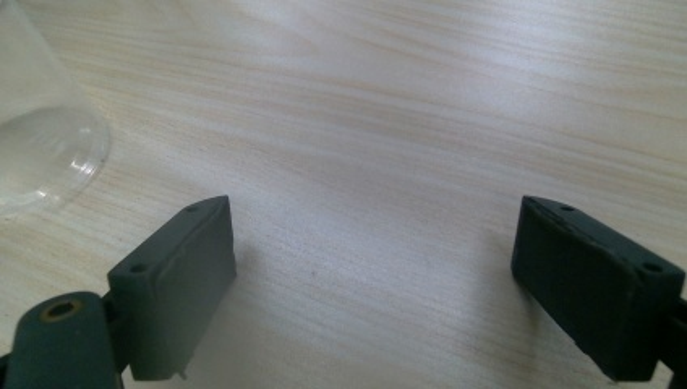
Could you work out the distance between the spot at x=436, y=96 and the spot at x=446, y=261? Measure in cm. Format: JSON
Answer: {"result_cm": 6.8}
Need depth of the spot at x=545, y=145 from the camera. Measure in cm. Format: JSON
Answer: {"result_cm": 12.8}
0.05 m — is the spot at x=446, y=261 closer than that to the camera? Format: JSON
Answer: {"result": false}
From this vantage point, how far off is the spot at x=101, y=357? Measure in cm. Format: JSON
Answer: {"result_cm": 4.8}
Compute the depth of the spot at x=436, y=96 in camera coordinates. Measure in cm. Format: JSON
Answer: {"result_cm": 13.9}
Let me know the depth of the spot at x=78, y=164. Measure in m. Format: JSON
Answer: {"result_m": 0.124}
